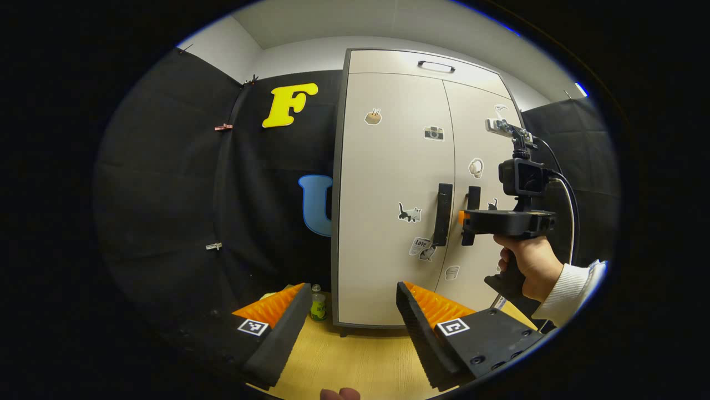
the depth at the surface at (450, 233), in inches?
15.0

Along the viewing direction, how far away is the surface at (486, 271), in inches?
14.9

So how far is the surface at (461, 294) from the surface at (468, 263), in inches?
4.9

Which is the more faraway one, the surface at (279, 175) or the surface at (461, 294)?
surface at (279, 175)

The surface at (450, 233) to the surface at (380, 170), how far, in inches?
9.2

